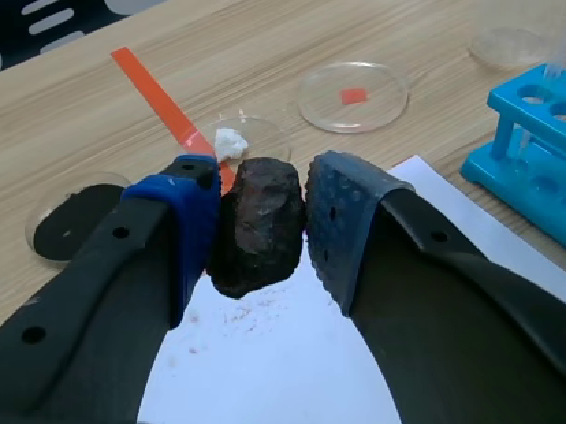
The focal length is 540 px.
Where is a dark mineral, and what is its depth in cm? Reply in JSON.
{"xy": [257, 250], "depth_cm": 13.7}
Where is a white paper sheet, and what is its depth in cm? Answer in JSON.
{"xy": [270, 401], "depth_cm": 28.7}
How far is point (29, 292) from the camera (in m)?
0.37
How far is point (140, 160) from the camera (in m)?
0.45
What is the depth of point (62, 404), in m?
0.07
